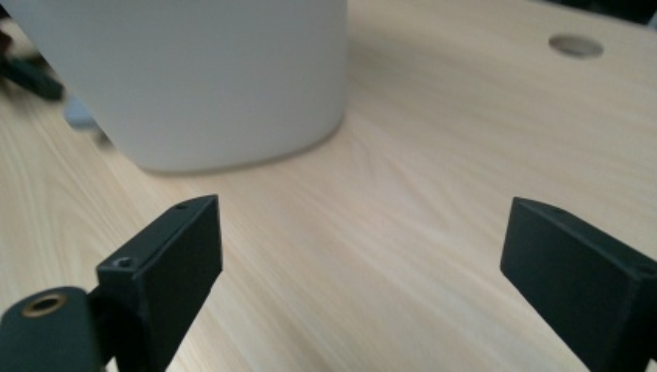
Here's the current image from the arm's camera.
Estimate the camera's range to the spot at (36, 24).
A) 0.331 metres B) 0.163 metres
B
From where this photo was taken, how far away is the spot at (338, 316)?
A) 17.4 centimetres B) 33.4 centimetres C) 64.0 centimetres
A
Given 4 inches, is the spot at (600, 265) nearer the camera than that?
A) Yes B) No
A
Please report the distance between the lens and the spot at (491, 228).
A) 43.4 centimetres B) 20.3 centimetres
B
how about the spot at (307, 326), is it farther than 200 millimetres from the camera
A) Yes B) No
B
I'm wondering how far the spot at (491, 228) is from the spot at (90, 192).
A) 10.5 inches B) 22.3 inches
A
